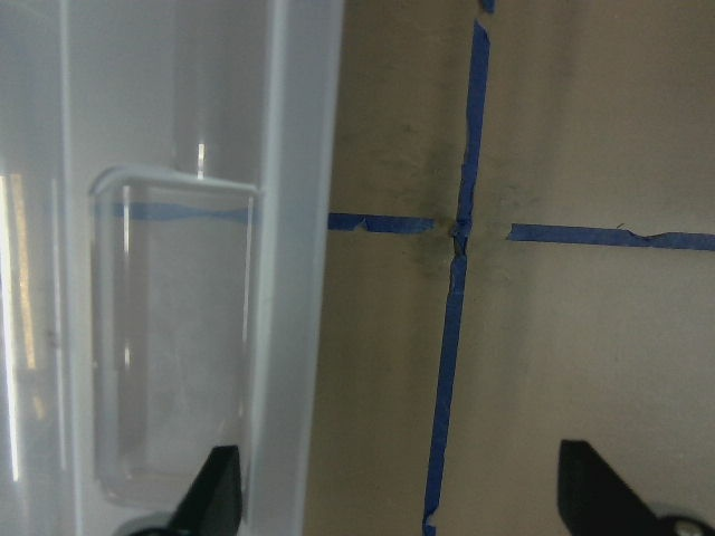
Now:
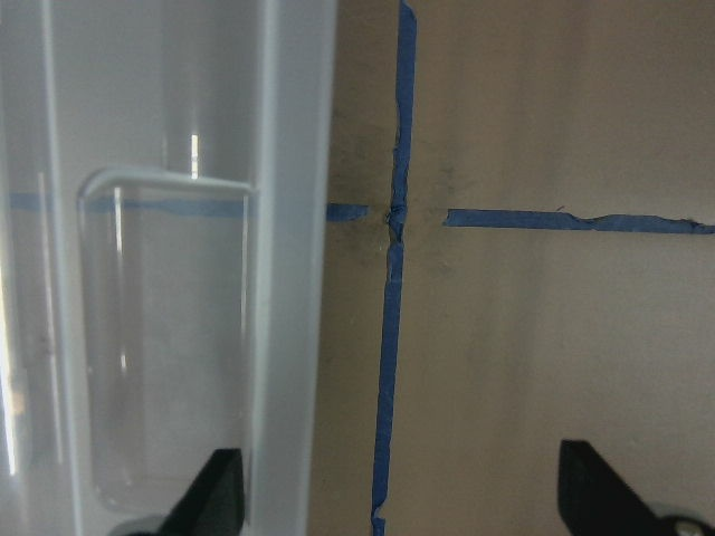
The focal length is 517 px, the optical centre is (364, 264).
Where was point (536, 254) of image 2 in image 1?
[595, 269]
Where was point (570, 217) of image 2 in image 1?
[629, 234]
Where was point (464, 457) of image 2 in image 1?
[516, 466]
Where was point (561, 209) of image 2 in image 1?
[621, 226]
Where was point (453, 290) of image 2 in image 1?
[513, 303]
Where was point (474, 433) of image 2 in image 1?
[527, 444]
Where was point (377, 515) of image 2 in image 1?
[428, 522]
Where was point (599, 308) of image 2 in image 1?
[653, 323]
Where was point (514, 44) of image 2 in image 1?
[583, 66]
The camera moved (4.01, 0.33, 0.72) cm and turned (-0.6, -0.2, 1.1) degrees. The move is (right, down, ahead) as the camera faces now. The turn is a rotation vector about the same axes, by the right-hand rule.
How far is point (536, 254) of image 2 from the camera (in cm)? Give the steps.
In image 1: (595, 269)
Lens distortion: small
With the camera's turn undone = (595, 269) rotated by (0.6, 0.2, -1.1) degrees = (597, 259)
Disparity in x = 597 - 536 = 61 px
Pixels from centre = 597 - 364 = 233 px
Depth = (focal length * move right - pixels from centre * move ahead) / disparity = (517 * 4.01 - 233 * 0.72) / 61 = (2073.17 - 167.76) / 61 = 1905.41 / 61 = 31.2 cm
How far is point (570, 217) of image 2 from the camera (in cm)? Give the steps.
In image 1: (629, 234)
Lens distortion: small
With the camera's turn undone = (629, 234) rotated by (0.6, 0.2, -1.1) degrees = (631, 223)
Disparity in x = 631 - 570 = 61 px
Pixels from centre = 631 - 364 = 267 px
Depth = (focal length * move right - pixels from centre * move ahead) / disparity = (517 * 4.01 - 267 * 0.72) / 61 = (2073.17 - 192.24) / 61 = 1880.93 / 61 = 30.8 cm
